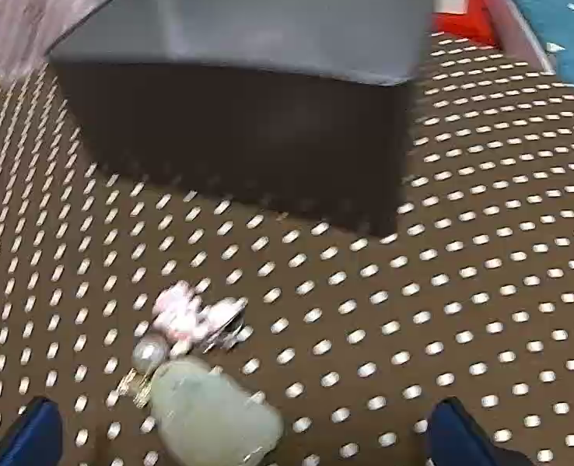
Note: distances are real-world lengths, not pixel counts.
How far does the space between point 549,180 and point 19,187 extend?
0.849ft

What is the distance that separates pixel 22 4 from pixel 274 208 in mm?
761

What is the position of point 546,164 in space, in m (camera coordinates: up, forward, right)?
(0.034, 0.203, 0.123)

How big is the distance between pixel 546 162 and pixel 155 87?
175 millimetres

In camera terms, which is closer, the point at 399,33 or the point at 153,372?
the point at 153,372

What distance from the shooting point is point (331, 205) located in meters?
0.18

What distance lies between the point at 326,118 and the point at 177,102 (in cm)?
5.4

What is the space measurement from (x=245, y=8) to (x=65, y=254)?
14.6cm

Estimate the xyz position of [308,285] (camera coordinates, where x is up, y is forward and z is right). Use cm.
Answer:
(-1.9, 17.2, 0.8)

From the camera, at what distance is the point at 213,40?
0.797 ft

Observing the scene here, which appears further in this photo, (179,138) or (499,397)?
(179,138)

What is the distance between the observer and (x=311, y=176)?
0.555ft

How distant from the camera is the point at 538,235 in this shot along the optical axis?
17.8cm

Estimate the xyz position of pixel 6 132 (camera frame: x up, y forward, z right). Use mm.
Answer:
(65, 256, -171)

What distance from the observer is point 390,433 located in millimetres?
135

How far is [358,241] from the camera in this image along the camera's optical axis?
0.600 ft

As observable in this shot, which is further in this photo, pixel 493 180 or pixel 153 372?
pixel 493 180

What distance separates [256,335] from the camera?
160mm

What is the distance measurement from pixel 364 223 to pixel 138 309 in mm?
89

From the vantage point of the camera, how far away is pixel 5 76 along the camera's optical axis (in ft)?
2.58

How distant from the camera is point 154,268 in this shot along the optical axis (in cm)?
18.1

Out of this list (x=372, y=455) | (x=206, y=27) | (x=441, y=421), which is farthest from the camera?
(x=206, y=27)

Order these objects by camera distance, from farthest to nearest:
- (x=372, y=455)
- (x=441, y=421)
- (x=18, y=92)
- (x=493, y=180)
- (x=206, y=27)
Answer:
(x=18, y=92) → (x=206, y=27) → (x=493, y=180) → (x=372, y=455) → (x=441, y=421)
